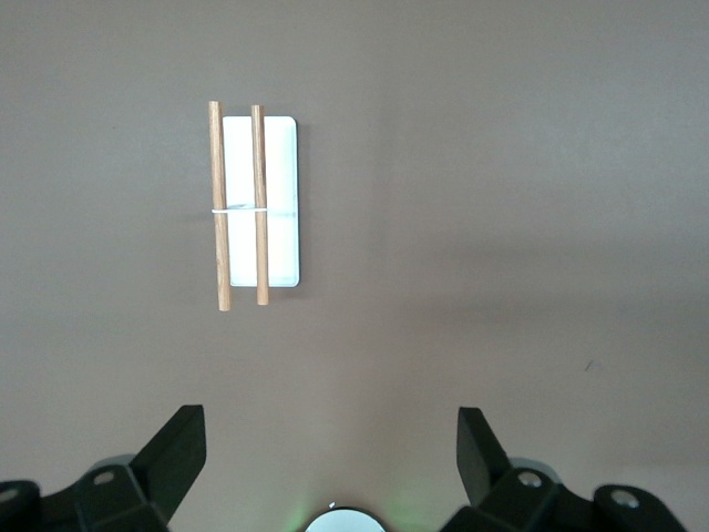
The point at 577,452 has a depth from the camera of 68 cm.
The camera sees the point at 473,37 at a depth of 58 cm.
The point at 509,48 lies at a distance from the point at 598,27 of about 12 cm.
In camera coordinates, the point at 509,48 has a depth of 58 cm.
Seen from the camera, the point at 449,249 lies at a depth of 63 cm.
By my estimate, the point at 598,27 is 58 cm from the camera.
Seen from the camera, the point at 146,310 lies at a depth of 65 cm.
The camera sees the point at 149,509 at a depth of 9 cm.
